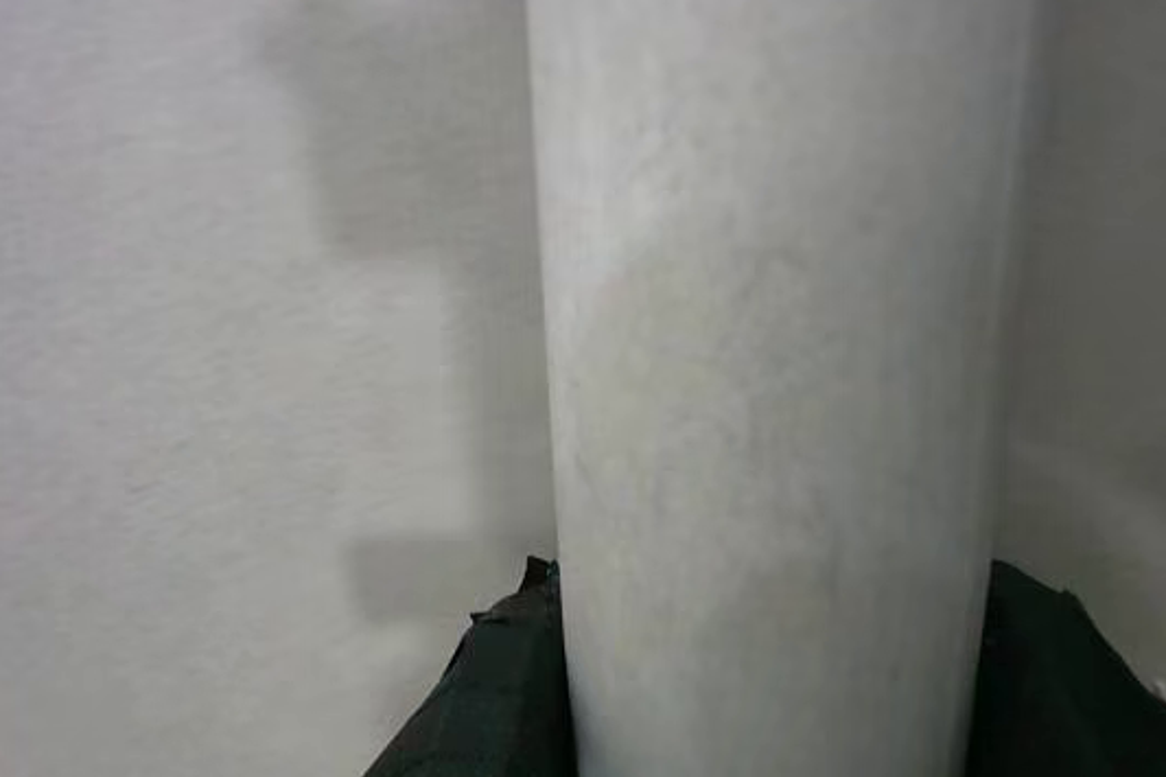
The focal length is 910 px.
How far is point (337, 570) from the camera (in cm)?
10.9
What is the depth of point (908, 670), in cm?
6.9
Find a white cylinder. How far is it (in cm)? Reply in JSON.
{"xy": [775, 156], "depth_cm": 5.9}
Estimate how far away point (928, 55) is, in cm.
5.9
